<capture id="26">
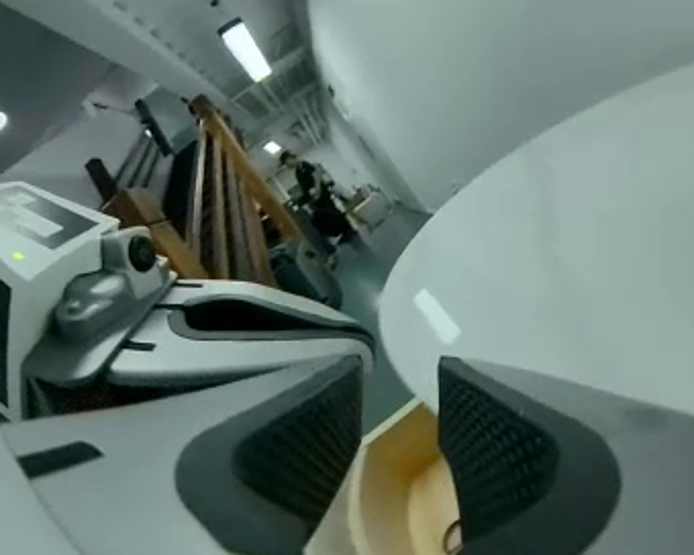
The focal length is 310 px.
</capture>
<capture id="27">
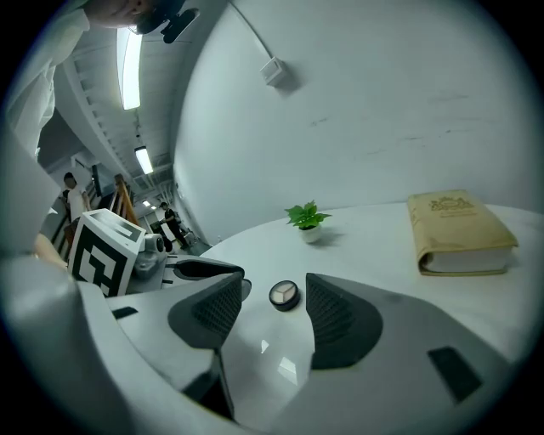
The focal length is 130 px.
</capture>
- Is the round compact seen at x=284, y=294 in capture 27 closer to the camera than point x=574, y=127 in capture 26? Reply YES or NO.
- YES.
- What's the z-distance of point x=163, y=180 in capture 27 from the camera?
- ~367.7 centimetres.
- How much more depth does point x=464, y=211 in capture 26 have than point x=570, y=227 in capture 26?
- ~21.1 centimetres.
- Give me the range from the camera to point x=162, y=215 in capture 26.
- ~115.0 centimetres.
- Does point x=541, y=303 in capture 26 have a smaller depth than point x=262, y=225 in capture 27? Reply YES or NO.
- YES.
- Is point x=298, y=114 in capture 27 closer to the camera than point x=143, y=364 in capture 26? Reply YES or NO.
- NO.
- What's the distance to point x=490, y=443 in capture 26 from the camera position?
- ~8.5 centimetres.
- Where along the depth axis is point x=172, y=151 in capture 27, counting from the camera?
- ~239.5 centimetres.
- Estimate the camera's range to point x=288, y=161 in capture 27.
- ~53.4 centimetres.
